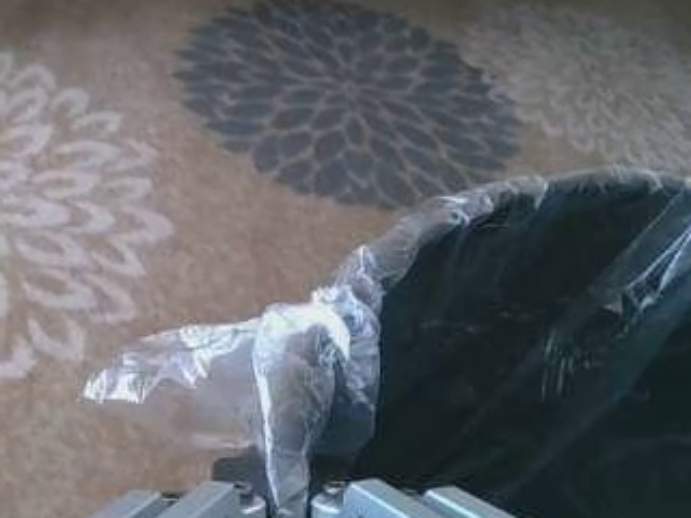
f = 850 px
Input: Has the point at 625,119 got more than 59 cm of space between it and the camera? True or false?
Output: True
Input: Please report the distance between the lens and the point at 100,124. I need it in cm. Just the number.
Output: 79.9
Input: Check whether the distance from the camera to the point at 409,50 is below 50 cm. True or false?
Output: False
Input: Find which of the point at 182,156 and the point at 599,3 lies farther from the camera.
Output: point at 599,3
Input: Next, the distance between the point at 182,156 and the point at 439,3. I need it in cm. Just the number.
Output: 48.8
Input: Give me the depth of the point at 586,98. I need it in cm. Just the number.
Output: 105.3
